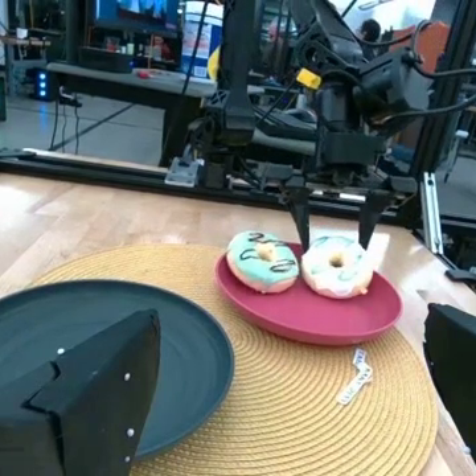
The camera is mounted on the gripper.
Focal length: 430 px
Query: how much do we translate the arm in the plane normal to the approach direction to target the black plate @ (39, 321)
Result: That's 17.9 centimetres left and 12.1 centimetres down.
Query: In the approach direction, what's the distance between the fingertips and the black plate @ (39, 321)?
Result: The black plate @ (39, 321) is 20.1 centimetres ahead.
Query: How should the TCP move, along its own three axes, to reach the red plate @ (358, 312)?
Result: It's 10.4 centimetres right, 16.9 centimetres down and 30.4 centimetres forward.
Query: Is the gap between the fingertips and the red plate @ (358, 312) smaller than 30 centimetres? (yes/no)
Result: no
